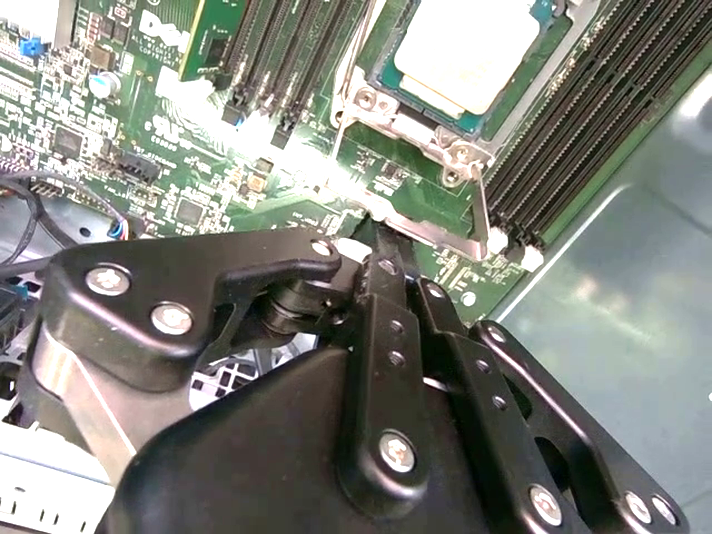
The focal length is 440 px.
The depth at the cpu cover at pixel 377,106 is 17.8 cm.
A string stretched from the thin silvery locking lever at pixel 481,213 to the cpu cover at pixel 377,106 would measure 6.3 cm.
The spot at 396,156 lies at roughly 19.4 cm from the camera.
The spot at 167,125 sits 18.9 cm from the camera.
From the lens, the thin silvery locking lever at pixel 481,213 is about 19.0 cm away.
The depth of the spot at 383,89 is 17.4 cm.
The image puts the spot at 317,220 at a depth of 21.2 cm.
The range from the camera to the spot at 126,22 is 16.8 cm.
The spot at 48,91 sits 18.2 cm from the camera.
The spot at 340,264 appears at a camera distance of 12.4 cm.
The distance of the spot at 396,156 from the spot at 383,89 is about 3.0 cm.
